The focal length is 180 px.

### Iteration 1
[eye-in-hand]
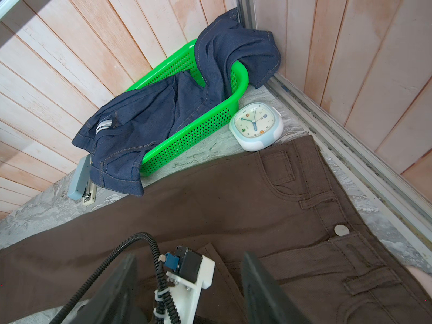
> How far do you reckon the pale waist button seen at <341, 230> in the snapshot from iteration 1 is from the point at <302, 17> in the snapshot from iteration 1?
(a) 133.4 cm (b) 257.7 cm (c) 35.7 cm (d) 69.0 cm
c
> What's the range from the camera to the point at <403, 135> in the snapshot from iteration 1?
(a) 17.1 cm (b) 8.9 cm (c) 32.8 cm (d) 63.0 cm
c

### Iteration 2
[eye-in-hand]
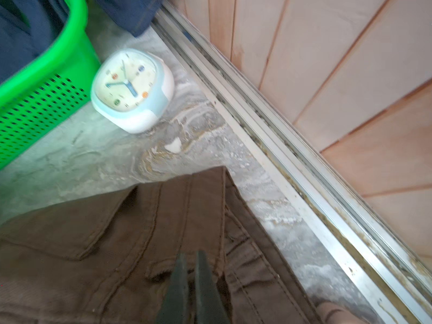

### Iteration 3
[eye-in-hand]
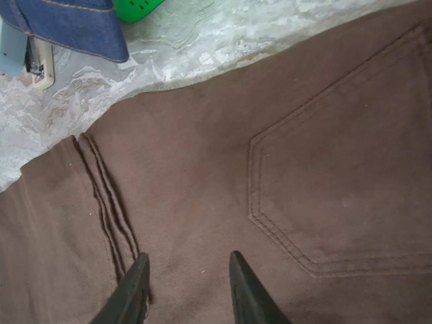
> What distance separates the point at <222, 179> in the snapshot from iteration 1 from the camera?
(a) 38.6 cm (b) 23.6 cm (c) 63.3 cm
a
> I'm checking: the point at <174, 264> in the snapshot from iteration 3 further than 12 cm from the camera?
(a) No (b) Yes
b
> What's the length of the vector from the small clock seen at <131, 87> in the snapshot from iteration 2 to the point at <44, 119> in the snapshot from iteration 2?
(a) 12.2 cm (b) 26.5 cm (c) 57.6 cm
a
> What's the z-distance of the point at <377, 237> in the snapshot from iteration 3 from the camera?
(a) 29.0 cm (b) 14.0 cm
b
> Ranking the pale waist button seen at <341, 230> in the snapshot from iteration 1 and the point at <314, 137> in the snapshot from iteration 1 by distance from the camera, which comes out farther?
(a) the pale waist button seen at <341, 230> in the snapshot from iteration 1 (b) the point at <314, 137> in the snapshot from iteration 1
b
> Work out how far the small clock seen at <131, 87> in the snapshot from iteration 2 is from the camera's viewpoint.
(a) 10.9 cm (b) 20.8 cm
b
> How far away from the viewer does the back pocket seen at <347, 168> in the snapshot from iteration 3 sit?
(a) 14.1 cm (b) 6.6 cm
a
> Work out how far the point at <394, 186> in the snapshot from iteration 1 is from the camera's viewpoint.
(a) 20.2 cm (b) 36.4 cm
b
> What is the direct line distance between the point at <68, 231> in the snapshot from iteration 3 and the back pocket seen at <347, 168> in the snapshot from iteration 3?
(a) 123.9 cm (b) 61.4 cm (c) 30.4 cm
c
